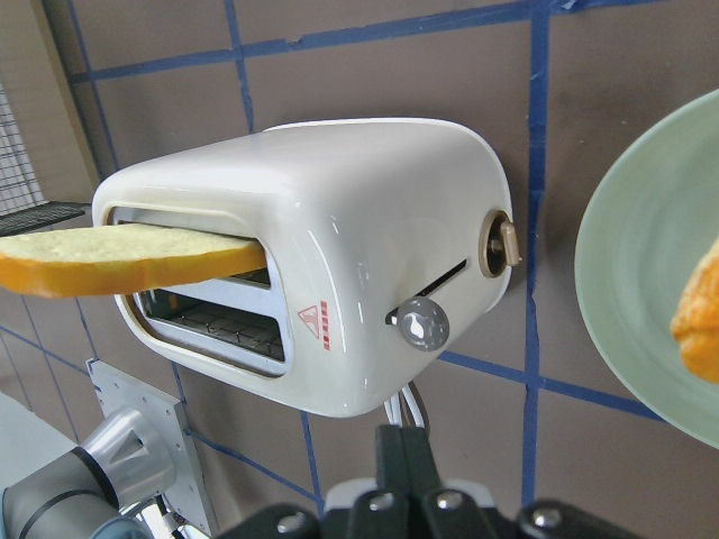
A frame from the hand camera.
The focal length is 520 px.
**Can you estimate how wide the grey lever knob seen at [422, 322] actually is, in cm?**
My estimate is 2.3 centimetres.

